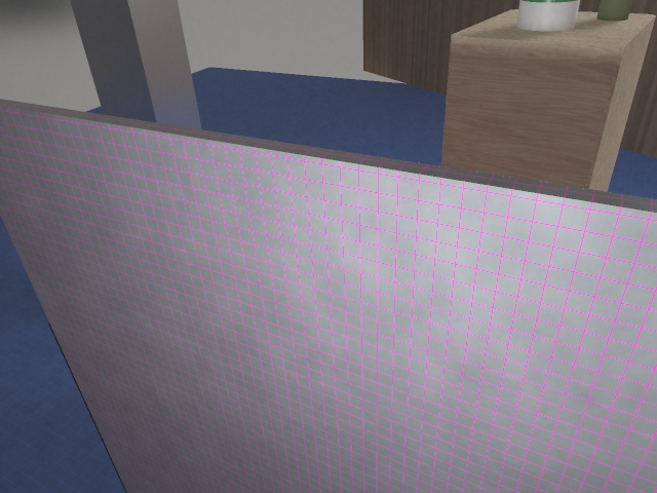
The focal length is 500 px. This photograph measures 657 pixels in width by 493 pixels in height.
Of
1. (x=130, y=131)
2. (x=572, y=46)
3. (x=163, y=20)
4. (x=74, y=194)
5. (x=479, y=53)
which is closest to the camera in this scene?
(x=130, y=131)

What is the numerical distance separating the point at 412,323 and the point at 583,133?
0.466 meters

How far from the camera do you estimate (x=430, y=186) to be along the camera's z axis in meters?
0.382

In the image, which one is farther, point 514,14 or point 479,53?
point 514,14

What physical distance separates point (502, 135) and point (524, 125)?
1.46 inches

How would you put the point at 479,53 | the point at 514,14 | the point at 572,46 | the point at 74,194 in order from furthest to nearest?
the point at 514,14 > the point at 479,53 > the point at 572,46 > the point at 74,194

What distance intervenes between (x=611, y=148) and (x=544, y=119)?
189 mm

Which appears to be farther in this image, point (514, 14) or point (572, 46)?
point (514, 14)

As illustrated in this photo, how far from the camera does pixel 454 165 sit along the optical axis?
88.2cm

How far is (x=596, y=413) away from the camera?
1.356ft

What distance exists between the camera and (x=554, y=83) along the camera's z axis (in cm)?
72.4

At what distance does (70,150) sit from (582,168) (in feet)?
2.314

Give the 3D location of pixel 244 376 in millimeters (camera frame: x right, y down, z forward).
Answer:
(-108, 167, 645)

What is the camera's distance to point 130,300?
687 millimetres

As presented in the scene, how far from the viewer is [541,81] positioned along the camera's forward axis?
734 mm

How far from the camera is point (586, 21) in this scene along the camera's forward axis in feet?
2.718

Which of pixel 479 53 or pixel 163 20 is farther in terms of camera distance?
pixel 163 20

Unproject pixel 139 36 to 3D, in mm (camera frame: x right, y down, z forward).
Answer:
(-621, -688, 1642)

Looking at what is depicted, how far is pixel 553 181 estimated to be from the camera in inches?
31.12

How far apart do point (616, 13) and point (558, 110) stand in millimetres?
229

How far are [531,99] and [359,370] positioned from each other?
1.635ft

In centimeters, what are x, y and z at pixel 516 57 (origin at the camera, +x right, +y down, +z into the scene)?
(27.8, -27.9, 73.8)

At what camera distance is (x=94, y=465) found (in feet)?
5.587
